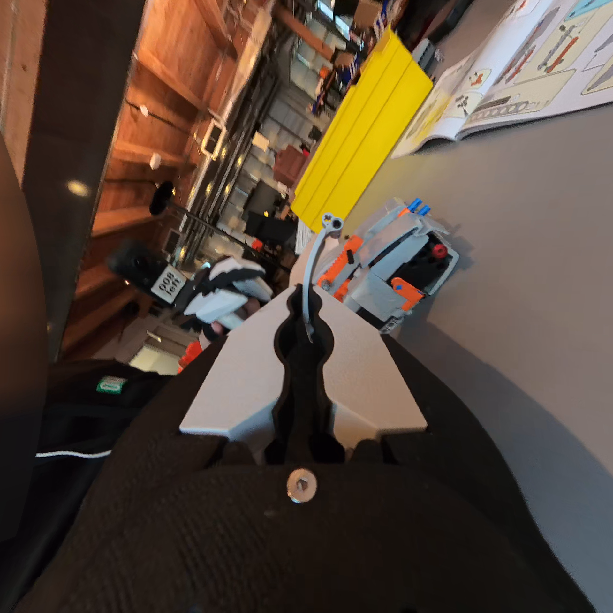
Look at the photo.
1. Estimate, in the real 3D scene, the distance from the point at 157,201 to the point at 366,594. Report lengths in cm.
The distance is about 321.9cm.
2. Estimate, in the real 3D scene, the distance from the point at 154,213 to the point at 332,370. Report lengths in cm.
The distance is about 325.3cm.
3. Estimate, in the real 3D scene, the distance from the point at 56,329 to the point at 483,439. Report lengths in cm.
The distance is about 492.5cm.
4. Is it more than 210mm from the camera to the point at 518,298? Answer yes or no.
No
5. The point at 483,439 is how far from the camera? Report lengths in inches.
The point at 483,439 sits about 2.4in away.
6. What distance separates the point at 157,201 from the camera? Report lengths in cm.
The point at 157,201 sits about 263.6cm away.
